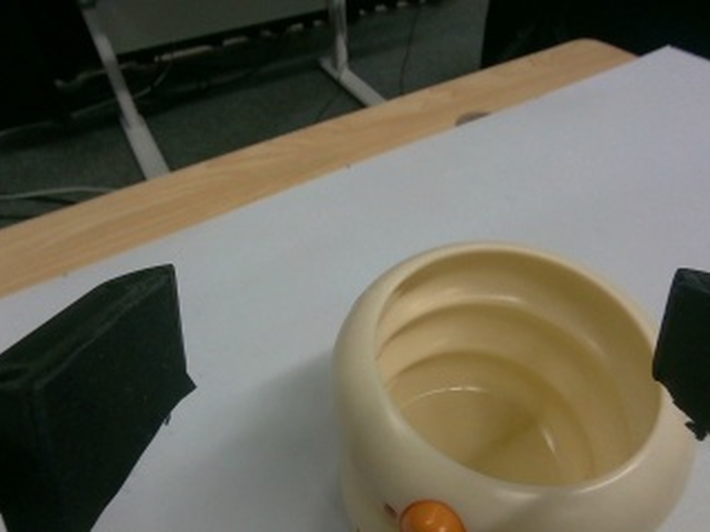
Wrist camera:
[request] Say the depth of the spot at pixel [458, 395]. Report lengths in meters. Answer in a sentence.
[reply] From where the picture was taken, the spot at pixel [458, 395] is about 0.222 m away.
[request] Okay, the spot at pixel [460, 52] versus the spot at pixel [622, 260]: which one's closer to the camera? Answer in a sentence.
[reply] From the camera's viewpoint, the closer of the spot at pixel [460, 52] and the spot at pixel [622, 260] is the spot at pixel [622, 260].
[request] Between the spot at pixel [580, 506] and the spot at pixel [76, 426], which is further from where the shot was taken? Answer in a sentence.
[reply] In this photo, of the spot at pixel [76, 426] and the spot at pixel [580, 506], the more distant one is the spot at pixel [580, 506].
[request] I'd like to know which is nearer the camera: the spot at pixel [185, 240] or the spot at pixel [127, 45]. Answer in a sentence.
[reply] Comparing the spot at pixel [185, 240] with the spot at pixel [127, 45], the nearer to the camera is the spot at pixel [185, 240].
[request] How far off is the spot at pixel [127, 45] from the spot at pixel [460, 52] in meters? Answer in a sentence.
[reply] A string stretched from the spot at pixel [460, 52] to the spot at pixel [127, 45] would measure 1.224 m.
